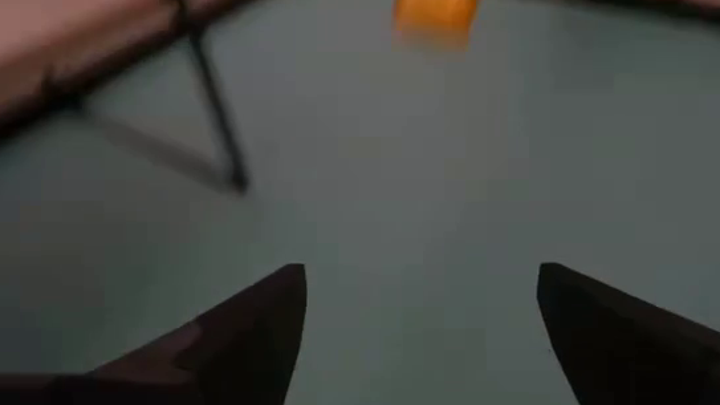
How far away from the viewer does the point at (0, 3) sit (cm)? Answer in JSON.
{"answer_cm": 19.9}
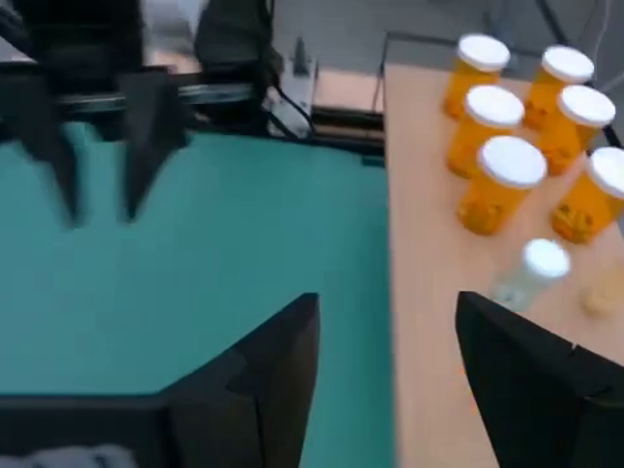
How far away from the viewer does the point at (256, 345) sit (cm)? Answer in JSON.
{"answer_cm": 7.5}
